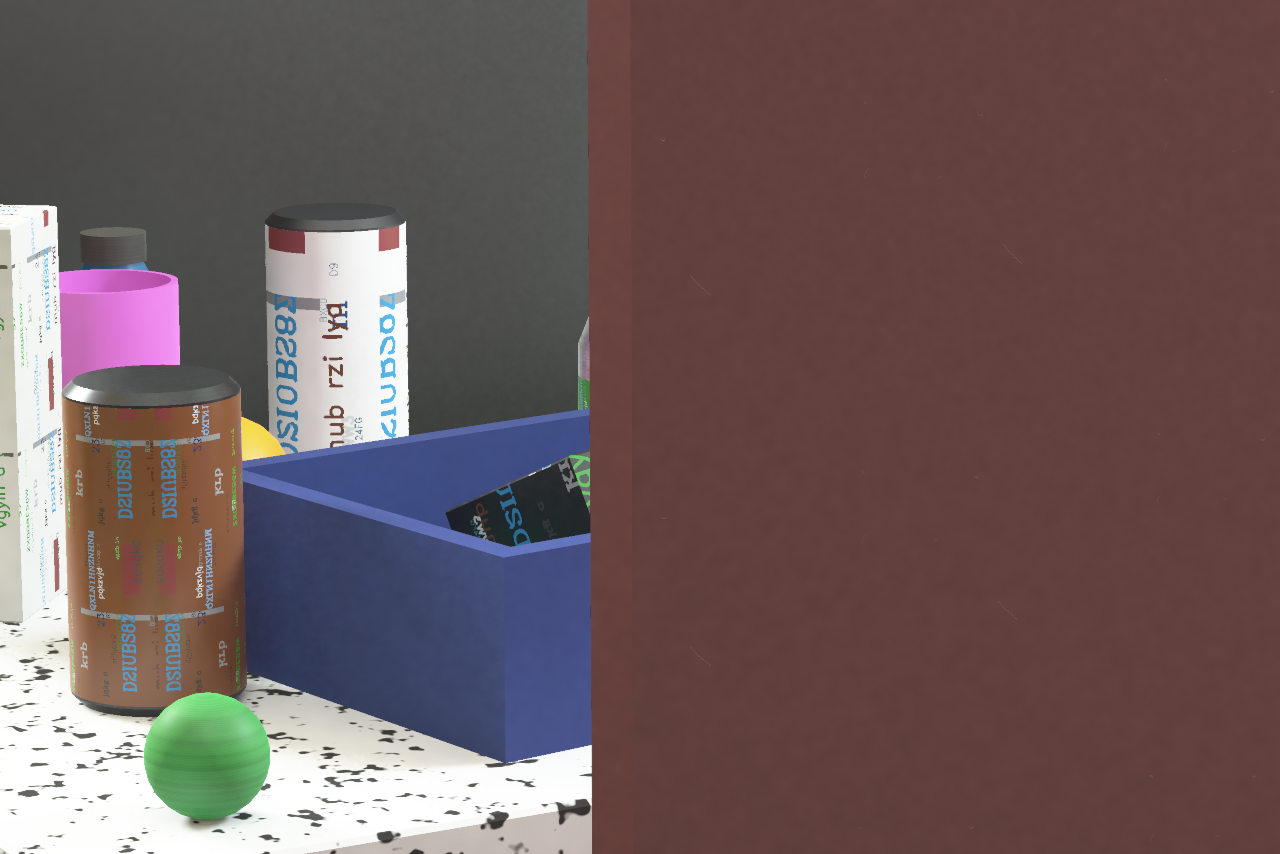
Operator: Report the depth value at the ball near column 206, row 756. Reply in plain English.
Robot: Approximately 4.7 feet.
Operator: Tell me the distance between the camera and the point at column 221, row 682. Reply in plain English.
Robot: The point at column 221, row 682 sits about 5.2 feet away.
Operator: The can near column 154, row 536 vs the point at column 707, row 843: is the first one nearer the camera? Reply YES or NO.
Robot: NO.
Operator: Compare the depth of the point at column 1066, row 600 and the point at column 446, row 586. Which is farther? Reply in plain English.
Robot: The point at column 446, row 586, I'd say.
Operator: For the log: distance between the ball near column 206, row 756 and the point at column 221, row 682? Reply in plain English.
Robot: Roughly 0.5 feet in a straight line.
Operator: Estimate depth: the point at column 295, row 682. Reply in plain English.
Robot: The depth is 5.3 feet.
